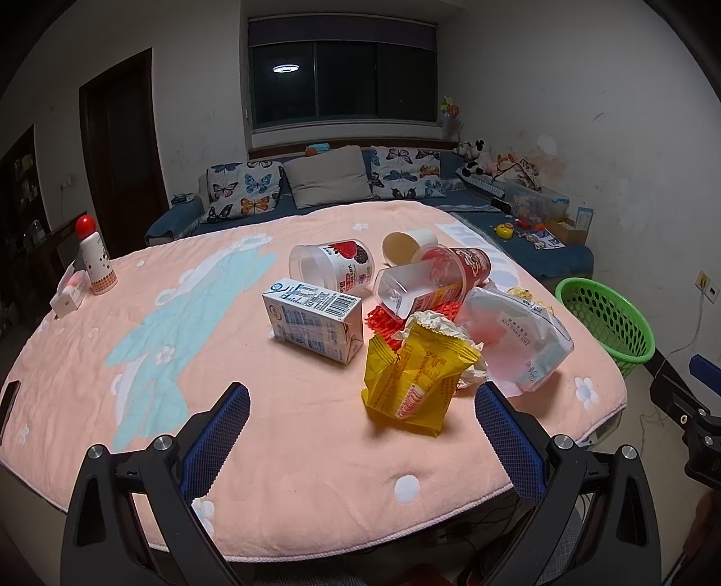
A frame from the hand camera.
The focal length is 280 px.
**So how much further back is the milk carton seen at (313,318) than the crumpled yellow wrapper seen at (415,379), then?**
I'd say 60mm.

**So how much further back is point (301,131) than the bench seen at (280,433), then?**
I'd say 2093mm.

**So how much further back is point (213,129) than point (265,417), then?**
I'd say 1395mm.

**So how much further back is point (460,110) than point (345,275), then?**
I'd say 1824mm.

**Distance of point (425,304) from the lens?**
Point (425,304) sits about 315mm away.

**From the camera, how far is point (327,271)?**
325mm or so.

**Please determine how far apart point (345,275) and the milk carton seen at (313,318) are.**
About 90mm apart.

